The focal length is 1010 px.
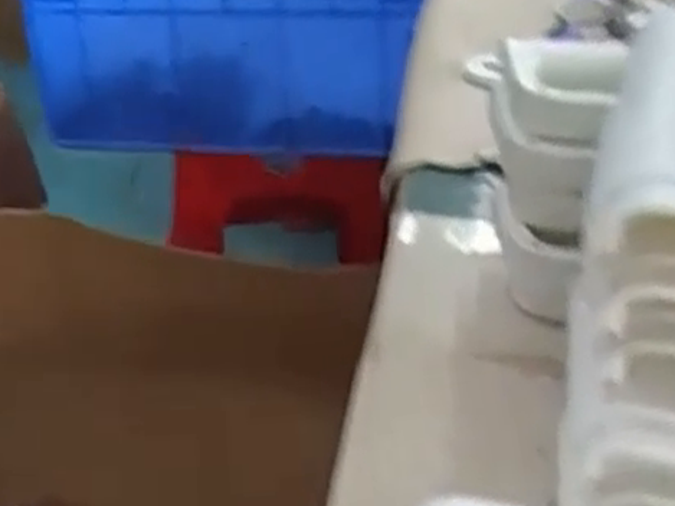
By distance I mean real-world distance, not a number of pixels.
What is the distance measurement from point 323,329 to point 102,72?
1.542 ft

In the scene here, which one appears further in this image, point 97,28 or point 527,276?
point 97,28

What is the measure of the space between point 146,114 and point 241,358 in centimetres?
37.0

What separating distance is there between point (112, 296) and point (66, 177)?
430 millimetres

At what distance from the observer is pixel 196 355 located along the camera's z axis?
3.593 ft

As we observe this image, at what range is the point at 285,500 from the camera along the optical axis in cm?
121.8

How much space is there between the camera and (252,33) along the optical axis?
1200 millimetres

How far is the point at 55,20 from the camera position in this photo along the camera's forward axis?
47.08 inches

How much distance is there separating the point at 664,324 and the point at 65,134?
3.465 ft

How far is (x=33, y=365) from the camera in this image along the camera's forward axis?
1169 millimetres

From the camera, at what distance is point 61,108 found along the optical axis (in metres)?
1.289

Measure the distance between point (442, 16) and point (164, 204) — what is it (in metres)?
0.520

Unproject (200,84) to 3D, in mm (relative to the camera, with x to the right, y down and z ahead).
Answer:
(-170, -210, 1239)

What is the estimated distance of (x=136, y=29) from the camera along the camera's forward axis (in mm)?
1204

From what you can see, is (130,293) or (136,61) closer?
(130,293)

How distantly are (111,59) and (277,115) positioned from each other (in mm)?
220

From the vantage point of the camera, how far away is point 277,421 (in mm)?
1148

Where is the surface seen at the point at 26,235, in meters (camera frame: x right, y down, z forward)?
(-0.302, -0.017, 0.963)

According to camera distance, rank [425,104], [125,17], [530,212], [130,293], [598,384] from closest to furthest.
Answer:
[598,384] < [530,212] < [425,104] < [130,293] < [125,17]

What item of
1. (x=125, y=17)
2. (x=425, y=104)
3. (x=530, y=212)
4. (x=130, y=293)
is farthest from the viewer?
(x=125, y=17)

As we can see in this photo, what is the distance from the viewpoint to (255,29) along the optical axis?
1.198 metres

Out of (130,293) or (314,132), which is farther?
(314,132)

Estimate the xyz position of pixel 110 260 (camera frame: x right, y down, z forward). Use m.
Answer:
(-0.221, 0.008, 0.972)
